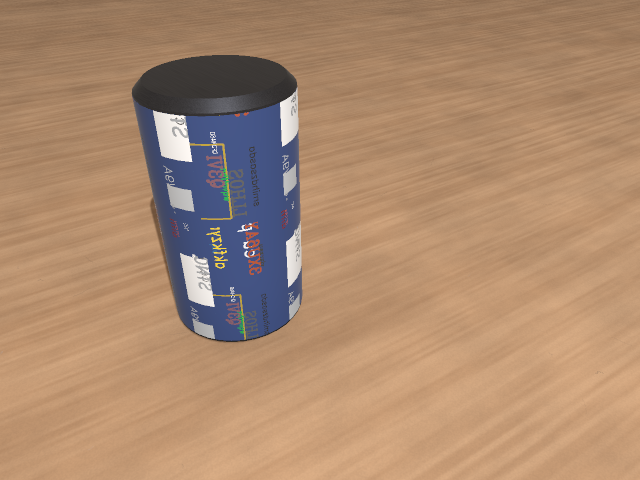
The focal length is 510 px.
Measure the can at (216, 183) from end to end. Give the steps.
Physical size ≈ 13.0 cm
Opposite edges: (214, 55), (220, 340)
Apparent size = sqrt((220 - 214)^2 + (340 - 55)^2) = 285 px
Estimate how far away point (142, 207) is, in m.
0.357
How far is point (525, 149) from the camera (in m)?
0.437
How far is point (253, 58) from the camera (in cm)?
22.5
